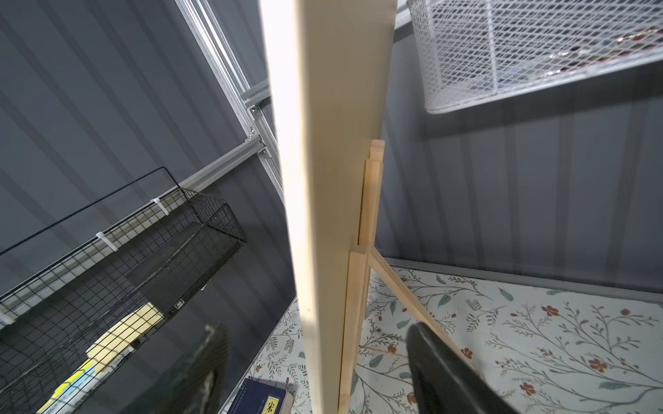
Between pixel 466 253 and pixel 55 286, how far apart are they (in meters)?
0.68

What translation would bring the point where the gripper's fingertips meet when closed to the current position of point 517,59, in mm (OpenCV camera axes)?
(164, -162, 98)

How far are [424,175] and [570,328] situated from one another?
29.5 cm

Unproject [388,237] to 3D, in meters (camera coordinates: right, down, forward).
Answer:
(0.166, 0.080, 0.570)

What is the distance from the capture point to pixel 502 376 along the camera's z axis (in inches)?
12.90

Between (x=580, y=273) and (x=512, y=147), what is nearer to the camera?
(x=512, y=147)

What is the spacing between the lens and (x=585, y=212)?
32.7 cm

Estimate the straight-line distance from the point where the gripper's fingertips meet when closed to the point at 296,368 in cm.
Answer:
45.6

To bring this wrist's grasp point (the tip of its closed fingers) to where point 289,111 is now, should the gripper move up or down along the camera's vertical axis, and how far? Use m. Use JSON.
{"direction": "up", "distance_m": 0.070}

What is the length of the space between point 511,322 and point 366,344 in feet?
0.80

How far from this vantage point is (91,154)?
1.178 feet

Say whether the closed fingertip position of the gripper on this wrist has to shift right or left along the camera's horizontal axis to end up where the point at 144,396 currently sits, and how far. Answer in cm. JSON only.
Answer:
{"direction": "left", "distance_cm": 4.6}

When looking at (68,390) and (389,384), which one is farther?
(389,384)

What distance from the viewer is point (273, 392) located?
16.96 inches

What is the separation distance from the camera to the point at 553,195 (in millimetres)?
337

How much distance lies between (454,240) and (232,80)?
0.57 m

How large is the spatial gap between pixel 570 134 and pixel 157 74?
644mm

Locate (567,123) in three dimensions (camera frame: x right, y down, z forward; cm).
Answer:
(30.8, -9.2, 28.9)

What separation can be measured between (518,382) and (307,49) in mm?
463

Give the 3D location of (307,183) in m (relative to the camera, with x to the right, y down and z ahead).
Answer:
(-0.003, -0.005, 0.060)

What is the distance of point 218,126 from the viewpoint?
508 mm

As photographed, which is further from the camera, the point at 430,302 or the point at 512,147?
the point at 430,302

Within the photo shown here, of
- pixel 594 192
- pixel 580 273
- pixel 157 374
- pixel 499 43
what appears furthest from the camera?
pixel 157 374

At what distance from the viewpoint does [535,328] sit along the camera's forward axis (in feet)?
1.17

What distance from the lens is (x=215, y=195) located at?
505mm

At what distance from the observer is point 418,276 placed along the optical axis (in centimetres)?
51.8

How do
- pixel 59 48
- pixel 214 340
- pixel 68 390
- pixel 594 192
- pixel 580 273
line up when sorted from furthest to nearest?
pixel 580 273 → pixel 59 48 → pixel 594 192 → pixel 68 390 → pixel 214 340
